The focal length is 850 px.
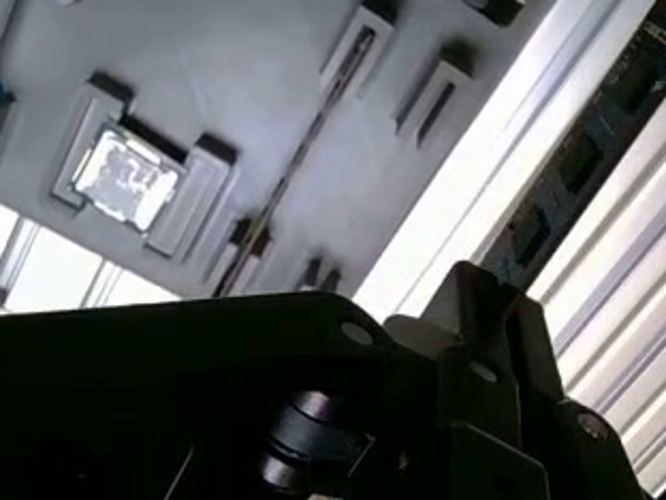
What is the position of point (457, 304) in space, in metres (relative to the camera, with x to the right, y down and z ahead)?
(0.021, 0.009, 0.139)

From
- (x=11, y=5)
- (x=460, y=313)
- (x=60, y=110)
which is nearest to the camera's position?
(x=460, y=313)

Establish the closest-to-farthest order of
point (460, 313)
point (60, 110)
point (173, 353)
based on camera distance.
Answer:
1. point (173, 353)
2. point (460, 313)
3. point (60, 110)

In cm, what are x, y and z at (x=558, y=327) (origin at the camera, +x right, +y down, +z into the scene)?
(10.7, 3.7, 39.0)

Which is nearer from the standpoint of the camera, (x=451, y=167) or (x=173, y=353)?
(x=173, y=353)

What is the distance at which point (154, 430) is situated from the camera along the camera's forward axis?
0.083 meters

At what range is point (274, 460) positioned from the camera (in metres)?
0.103

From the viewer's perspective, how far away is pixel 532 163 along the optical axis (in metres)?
0.362

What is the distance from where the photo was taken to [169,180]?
0.365 metres

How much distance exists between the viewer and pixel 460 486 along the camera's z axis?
0.277ft

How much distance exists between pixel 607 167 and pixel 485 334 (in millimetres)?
39

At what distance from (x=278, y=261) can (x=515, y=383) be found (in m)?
0.275

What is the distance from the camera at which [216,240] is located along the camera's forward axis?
0.383 meters

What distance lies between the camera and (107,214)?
38.2cm

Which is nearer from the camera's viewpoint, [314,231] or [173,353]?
[173,353]

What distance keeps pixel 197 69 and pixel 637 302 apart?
0.717ft

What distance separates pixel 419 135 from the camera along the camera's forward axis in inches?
13.73

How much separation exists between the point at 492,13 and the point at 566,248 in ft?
0.450

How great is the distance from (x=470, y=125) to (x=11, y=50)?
18.5cm

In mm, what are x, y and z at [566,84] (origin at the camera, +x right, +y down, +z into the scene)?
(97, -68, 349)

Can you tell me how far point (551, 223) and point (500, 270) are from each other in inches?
0.50

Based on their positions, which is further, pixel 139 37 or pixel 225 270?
pixel 225 270

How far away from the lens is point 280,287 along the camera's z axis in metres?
0.391
